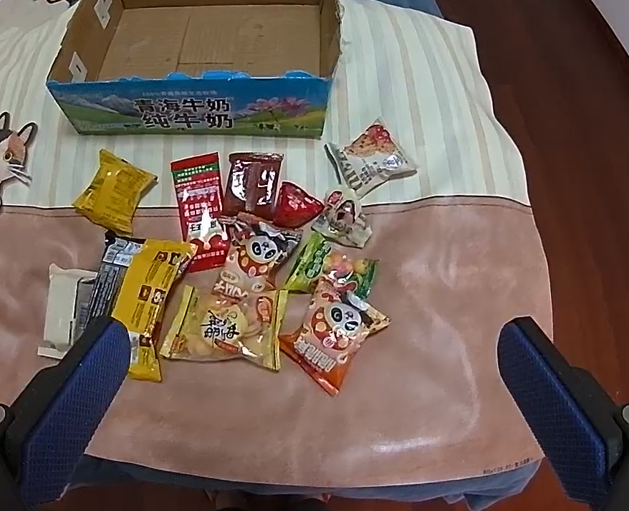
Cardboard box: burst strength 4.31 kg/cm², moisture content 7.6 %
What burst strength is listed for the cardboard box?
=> 4.31 kg/cm²
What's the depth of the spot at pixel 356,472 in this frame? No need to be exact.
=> 40 cm
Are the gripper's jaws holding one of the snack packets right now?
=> No
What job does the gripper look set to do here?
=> Probably packing snacks into the box
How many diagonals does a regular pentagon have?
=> Five
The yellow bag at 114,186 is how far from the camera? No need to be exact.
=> 51 cm
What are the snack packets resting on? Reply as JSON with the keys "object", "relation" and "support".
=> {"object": "snack packets", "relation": "on", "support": "cloth-like covering"}
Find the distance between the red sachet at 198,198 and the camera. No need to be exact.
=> 53 cm
